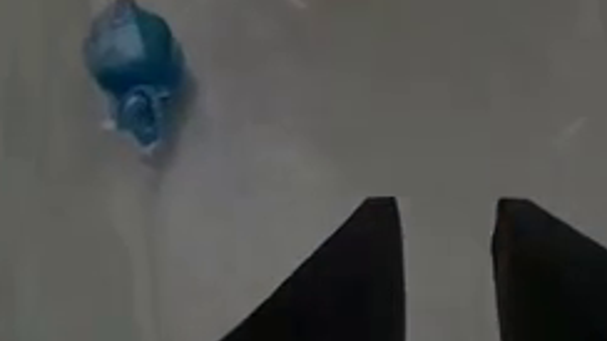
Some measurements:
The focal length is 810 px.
1. How far away does the small blue-wrapped candy seen at (130, 46) sit from the point where this was shot? In cm, please. A rough figure will do. Reply in plain English.
From the lens, the small blue-wrapped candy seen at (130, 46) is about 17 centimeters away.
2. Is the small blue-wrapped candy seen at (130, 46) more than 4 centimeters in width?
No.
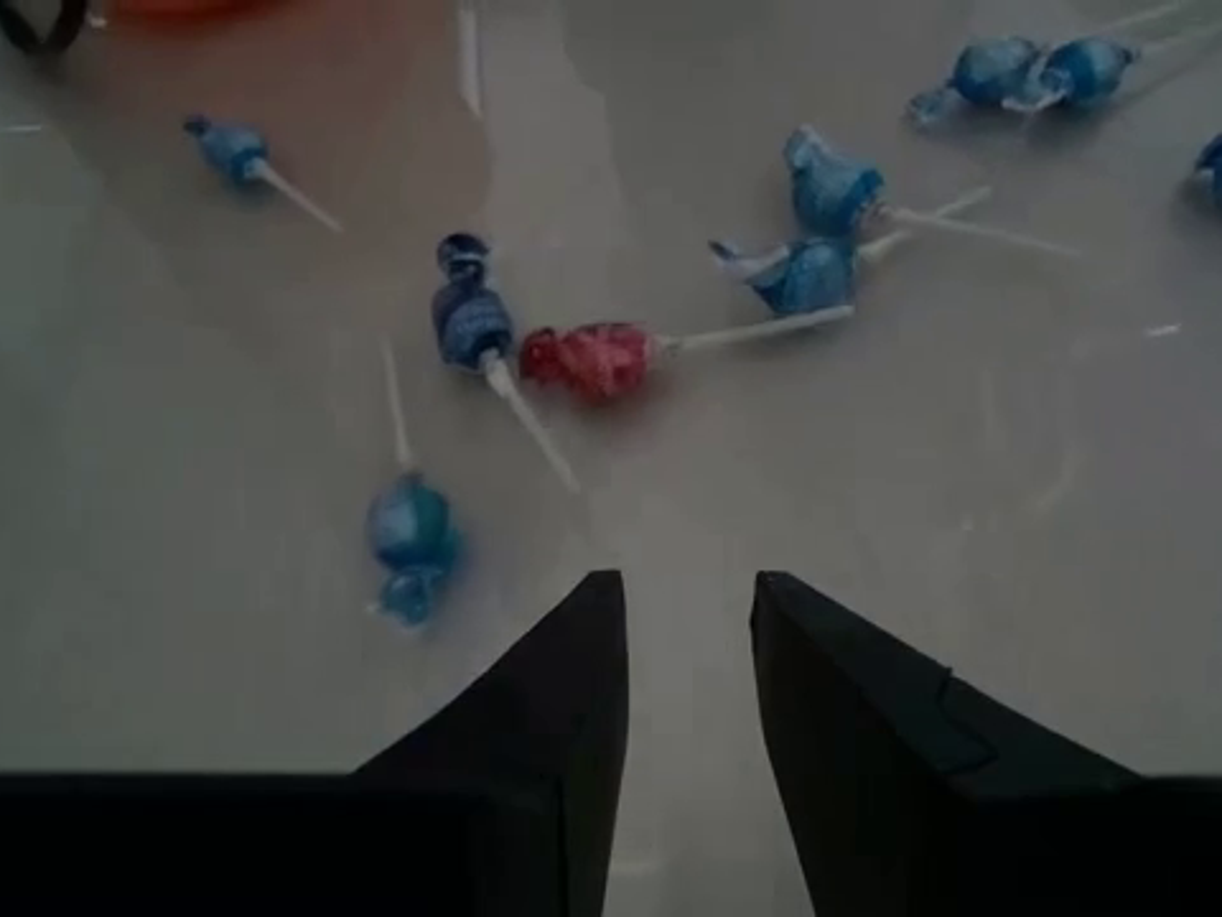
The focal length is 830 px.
3. How far away does the white stick seen at (495, 368) sit from the point where this was shot? In cm, please. A rough figure will do. Reply in plain English.
From the lens, the white stick seen at (495, 368) is about 21 centimeters away.
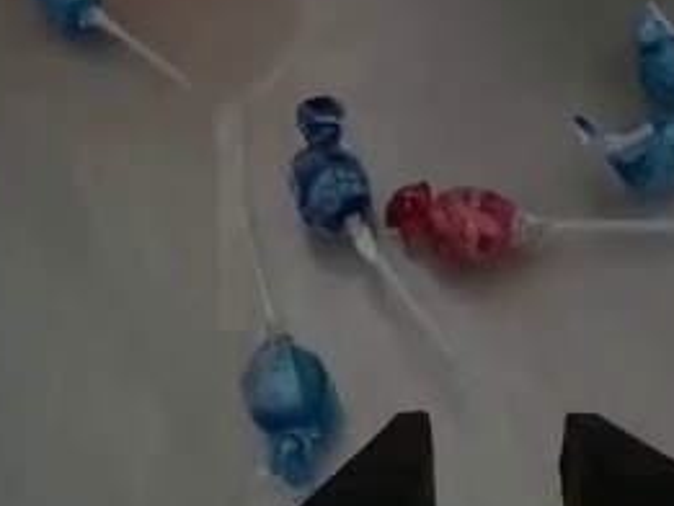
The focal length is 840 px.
4. How far away does the white stick seen at (104, 24) sit from the point where this was shot? In cm, please. A rough figure will do. Reply in plain English.
From the lens, the white stick seen at (104, 24) is about 27 centimeters away.
